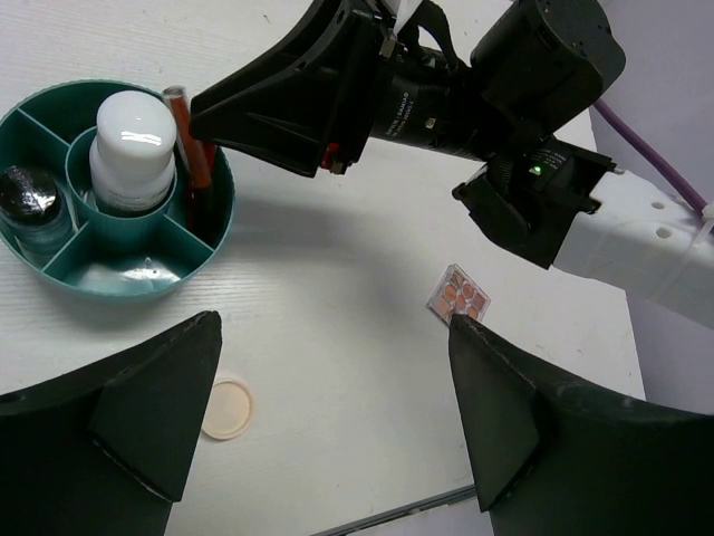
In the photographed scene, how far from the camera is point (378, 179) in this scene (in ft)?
1.668

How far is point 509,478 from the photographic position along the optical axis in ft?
0.301

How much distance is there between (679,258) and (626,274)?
0.101 feet

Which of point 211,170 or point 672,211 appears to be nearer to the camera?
point 672,211

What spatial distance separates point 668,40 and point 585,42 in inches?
26.48

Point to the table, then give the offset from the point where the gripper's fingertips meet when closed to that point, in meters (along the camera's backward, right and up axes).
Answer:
(335, 290), offset (-0.305, -0.008, -0.002)

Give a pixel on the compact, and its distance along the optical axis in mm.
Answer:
[227, 408], 373 mm

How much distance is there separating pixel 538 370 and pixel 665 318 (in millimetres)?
780

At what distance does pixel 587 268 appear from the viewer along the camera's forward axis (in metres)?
0.285

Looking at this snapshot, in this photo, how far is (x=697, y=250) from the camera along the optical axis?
24.2 cm

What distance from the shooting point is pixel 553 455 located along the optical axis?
0.234ft

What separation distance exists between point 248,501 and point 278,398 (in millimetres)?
90

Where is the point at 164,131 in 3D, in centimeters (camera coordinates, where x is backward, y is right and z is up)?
(-21.6, -9.1, 7.0)

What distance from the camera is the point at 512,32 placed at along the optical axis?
0.227 m

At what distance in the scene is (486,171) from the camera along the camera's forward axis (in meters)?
0.281

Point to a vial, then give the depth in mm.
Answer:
(28, 201), 240 mm

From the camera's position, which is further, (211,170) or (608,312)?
(608,312)

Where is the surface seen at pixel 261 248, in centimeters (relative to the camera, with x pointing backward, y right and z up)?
(-42.5, -8.4, 2.3)

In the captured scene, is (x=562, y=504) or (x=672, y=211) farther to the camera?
(x=672, y=211)

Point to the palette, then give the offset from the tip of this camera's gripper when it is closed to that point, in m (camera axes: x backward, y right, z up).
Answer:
[459, 298], offset (-0.380, 0.139, -0.015)

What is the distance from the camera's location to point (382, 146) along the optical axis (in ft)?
1.705
